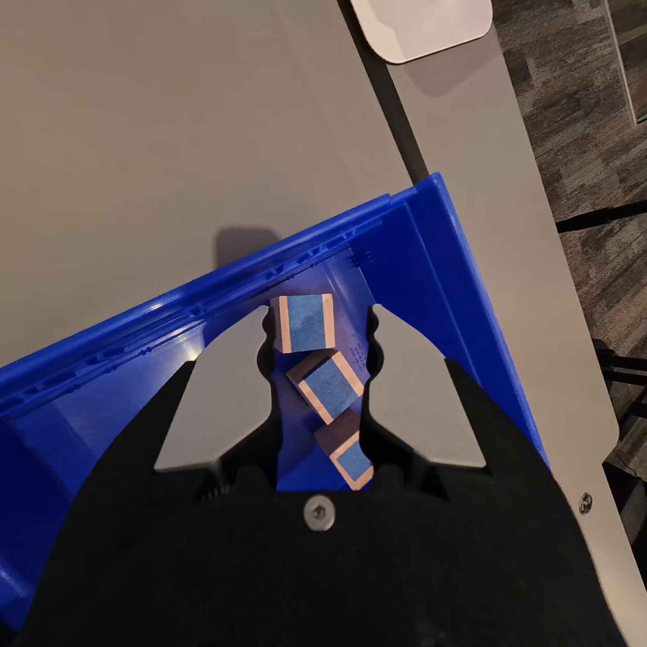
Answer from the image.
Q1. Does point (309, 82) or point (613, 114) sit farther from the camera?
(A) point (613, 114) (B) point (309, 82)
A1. A

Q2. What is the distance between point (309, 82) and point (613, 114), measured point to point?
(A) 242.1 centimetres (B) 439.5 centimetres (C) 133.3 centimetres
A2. A

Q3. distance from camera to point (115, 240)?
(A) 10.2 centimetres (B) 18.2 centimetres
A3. B

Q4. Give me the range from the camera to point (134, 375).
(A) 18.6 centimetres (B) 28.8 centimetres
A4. A

